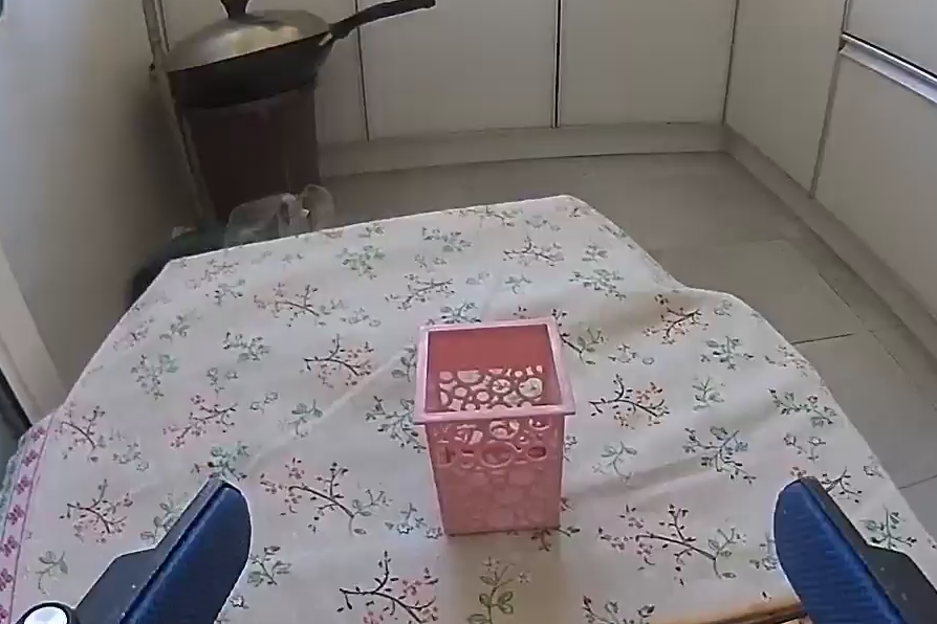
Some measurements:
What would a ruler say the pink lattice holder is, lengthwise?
about 0.118 meters
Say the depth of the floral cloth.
about 0.470 meters
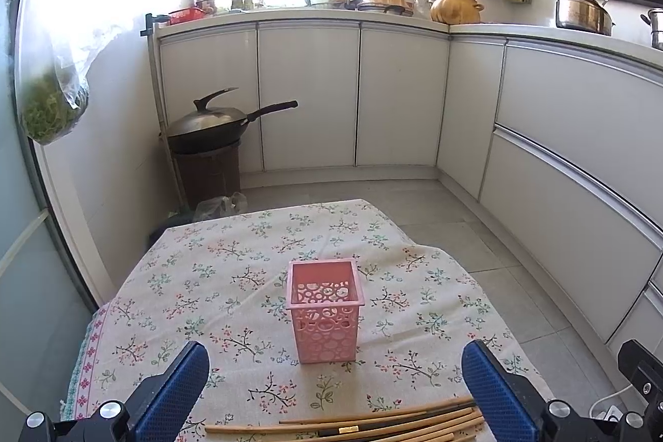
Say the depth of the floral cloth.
about 0.464 meters
